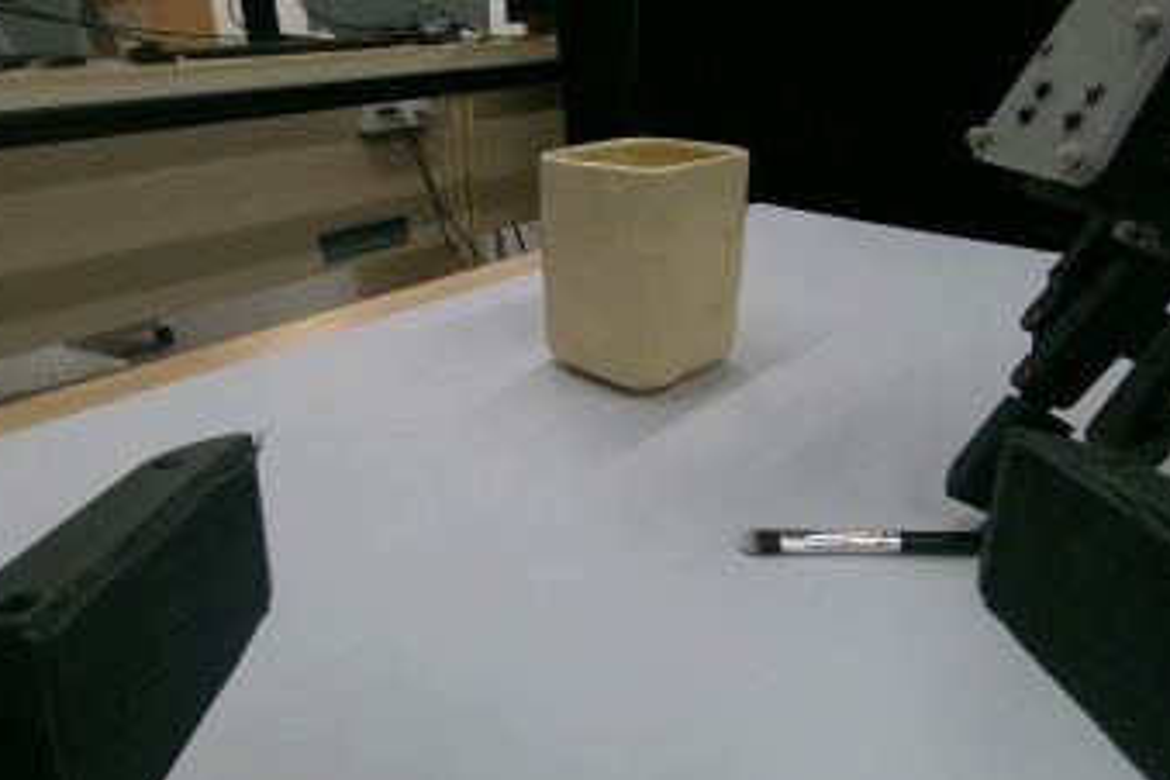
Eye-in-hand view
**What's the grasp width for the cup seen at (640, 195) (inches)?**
About 4 inches, judging by the image.

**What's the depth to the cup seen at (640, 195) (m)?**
The camera is 0.32 metres from the cup seen at (640, 195).

